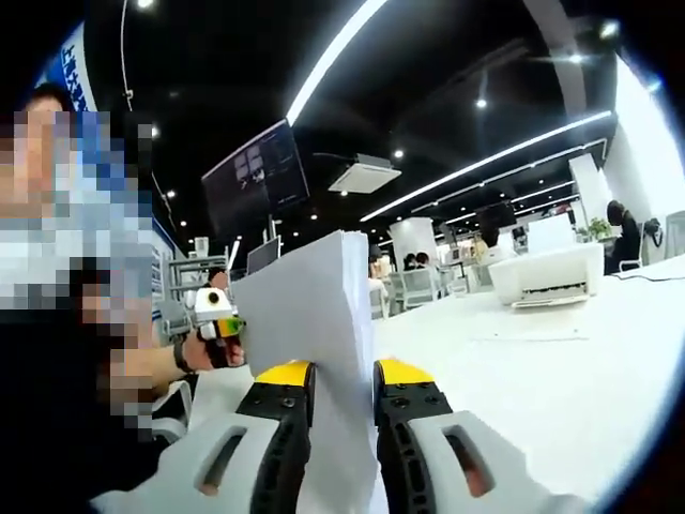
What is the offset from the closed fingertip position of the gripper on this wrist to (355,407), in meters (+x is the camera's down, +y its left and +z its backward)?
(0.020, 0.005, 0.030)

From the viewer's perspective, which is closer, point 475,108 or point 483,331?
point 483,331

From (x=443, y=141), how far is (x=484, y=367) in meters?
3.690

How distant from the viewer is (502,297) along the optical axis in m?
0.622

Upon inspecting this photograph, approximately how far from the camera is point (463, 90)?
1.877m

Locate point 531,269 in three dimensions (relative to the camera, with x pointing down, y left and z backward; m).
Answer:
(0.029, -0.578, -0.515)

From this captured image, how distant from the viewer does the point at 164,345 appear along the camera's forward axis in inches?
105.80

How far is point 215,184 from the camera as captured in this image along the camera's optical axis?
0.939 meters

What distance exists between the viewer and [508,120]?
224.6cm

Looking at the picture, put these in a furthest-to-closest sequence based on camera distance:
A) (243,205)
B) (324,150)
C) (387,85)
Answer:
(324,150) → (387,85) → (243,205)

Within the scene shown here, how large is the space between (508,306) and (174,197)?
466.5cm

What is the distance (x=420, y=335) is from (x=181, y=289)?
197.26 inches

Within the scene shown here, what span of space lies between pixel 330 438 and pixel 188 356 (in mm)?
352

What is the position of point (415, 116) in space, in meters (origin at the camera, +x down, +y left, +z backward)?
(-1.923, -0.967, -2.460)

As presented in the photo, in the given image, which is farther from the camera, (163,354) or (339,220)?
(339,220)

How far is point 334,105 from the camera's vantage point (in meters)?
2.203

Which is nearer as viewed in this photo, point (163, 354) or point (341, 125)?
point (163, 354)

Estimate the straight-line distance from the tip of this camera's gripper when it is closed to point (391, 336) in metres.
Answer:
0.532

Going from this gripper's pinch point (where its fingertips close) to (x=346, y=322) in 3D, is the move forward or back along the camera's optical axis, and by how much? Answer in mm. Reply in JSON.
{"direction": "back", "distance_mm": 28}

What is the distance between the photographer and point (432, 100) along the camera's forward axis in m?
2.128

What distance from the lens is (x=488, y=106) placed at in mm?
2071

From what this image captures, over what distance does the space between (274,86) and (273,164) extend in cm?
174.4

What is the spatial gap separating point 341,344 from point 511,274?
715 mm

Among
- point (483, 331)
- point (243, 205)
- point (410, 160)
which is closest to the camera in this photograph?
point (483, 331)

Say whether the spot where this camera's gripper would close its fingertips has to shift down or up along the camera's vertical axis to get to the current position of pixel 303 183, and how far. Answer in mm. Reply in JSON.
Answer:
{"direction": "up", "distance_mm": 337}

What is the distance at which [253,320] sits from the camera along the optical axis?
0.813 feet

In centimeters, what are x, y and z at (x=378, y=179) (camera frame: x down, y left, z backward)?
(-134.1, -58.0, -355.6)
